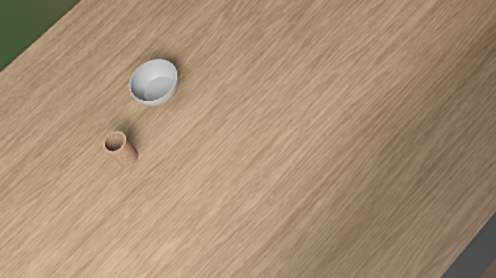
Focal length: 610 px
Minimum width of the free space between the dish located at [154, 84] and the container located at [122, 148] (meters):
0.066 meters
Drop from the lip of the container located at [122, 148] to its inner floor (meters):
0.047 meters
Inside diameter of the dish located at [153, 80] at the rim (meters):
0.079 meters
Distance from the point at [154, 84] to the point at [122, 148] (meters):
0.152 meters
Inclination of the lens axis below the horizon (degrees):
59°
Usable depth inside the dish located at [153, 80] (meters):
0.031 meters
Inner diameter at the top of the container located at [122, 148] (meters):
0.031 meters
